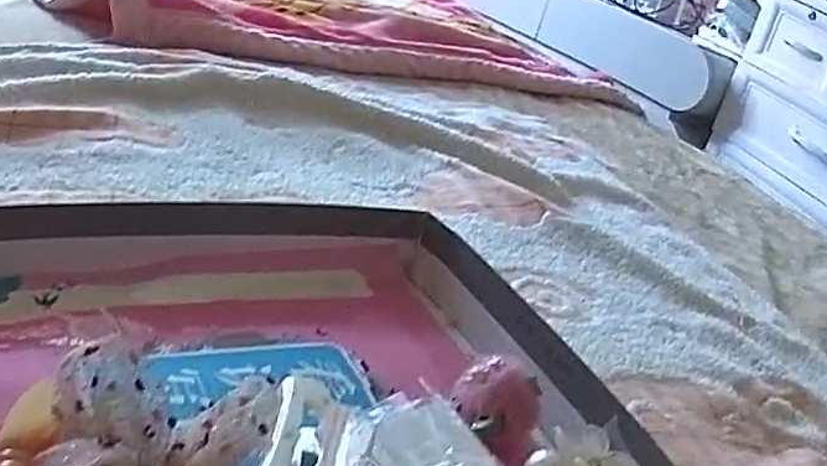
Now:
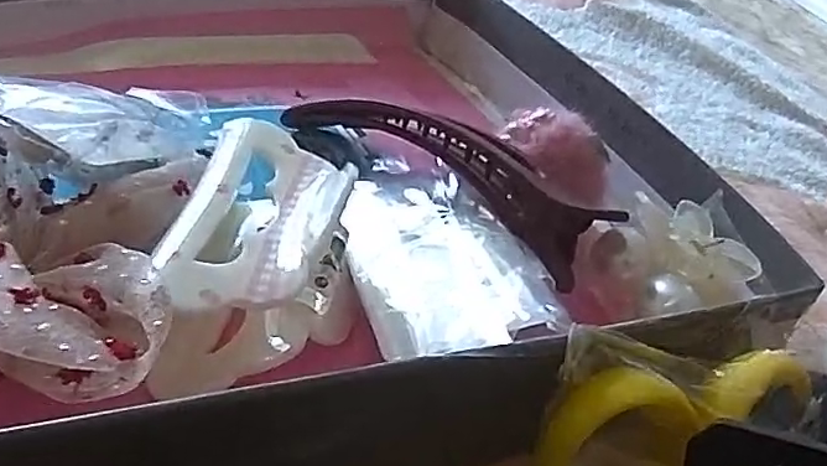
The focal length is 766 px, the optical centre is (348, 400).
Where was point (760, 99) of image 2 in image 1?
[683, 299]
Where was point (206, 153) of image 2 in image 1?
[272, 398]
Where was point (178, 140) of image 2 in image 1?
[253, 394]
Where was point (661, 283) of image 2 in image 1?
out of view
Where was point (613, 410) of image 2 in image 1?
out of view
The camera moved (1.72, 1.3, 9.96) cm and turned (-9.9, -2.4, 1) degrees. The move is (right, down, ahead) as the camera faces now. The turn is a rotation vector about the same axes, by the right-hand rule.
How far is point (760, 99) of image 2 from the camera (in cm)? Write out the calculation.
Same point in image 1: (683, 299)
Lens distortion: too large to triangulate
Estimated depth ≈ 36.3 cm
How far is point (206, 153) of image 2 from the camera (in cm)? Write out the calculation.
Same point in image 1: (272, 398)
Lens distortion: too large to triangulate
Estimated depth ≈ 17.1 cm
